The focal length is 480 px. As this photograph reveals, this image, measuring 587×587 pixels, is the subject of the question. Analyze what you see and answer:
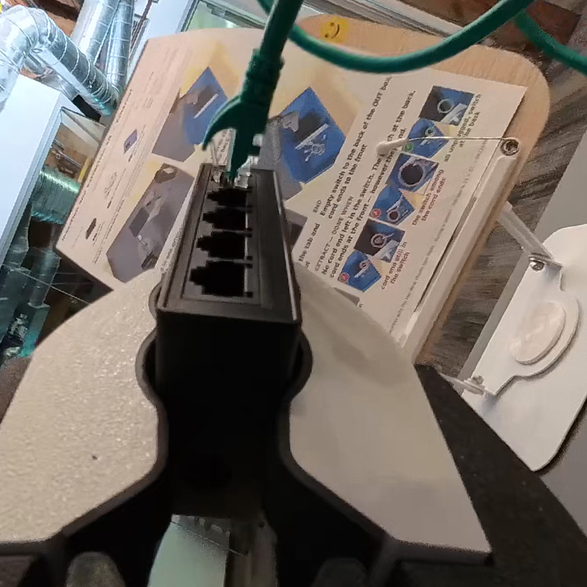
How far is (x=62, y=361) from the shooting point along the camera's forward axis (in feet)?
0.283

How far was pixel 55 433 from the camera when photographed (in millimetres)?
72

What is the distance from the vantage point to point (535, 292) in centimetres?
51.8

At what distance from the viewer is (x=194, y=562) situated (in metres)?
4.470

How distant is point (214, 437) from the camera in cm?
9.2

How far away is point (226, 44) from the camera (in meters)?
0.472

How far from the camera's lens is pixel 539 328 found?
0.475 m

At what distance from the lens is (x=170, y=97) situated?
1.643 feet

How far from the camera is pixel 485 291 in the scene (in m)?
2.360
